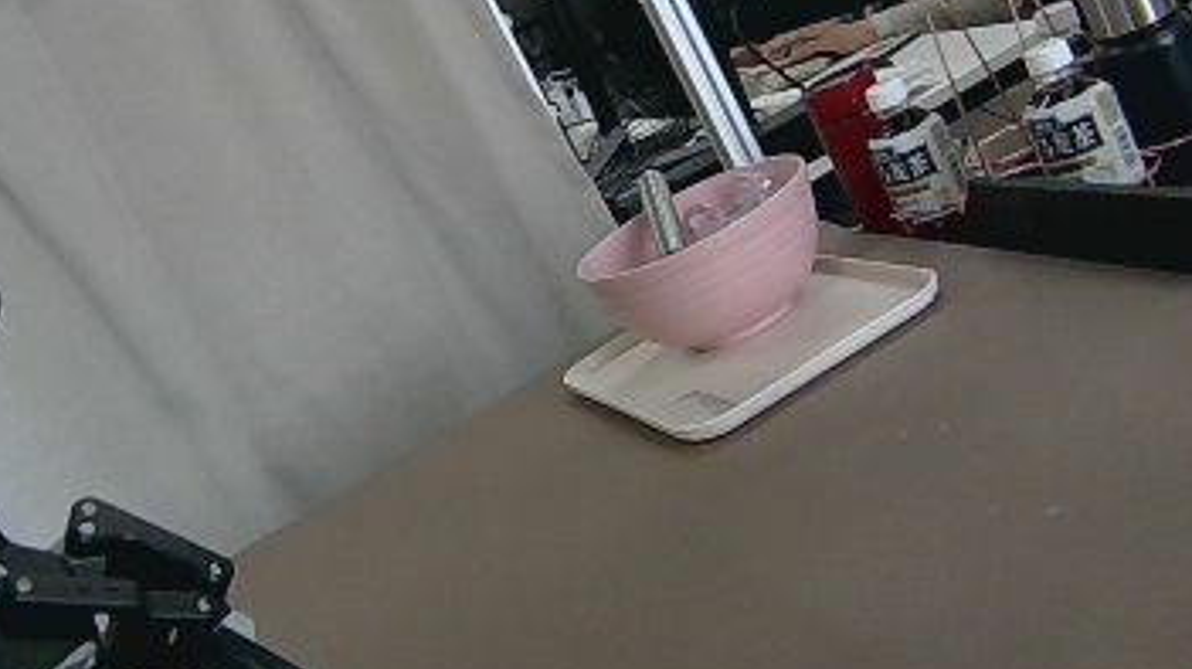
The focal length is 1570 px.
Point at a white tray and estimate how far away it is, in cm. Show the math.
Position in the image: (687, 392)
Edge pixels: (615, 407), (934, 282)
Size in pixels = sqrt((934 - 615)^2 + (407 - 282)^2) = 343 px
Real size: about 25.8 cm
Distance = focal length * real size / size in pixels = 1570 * 25.8 / 343 = 118.1 cm
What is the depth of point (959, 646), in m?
0.68
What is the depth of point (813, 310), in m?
1.18
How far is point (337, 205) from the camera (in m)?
1.95
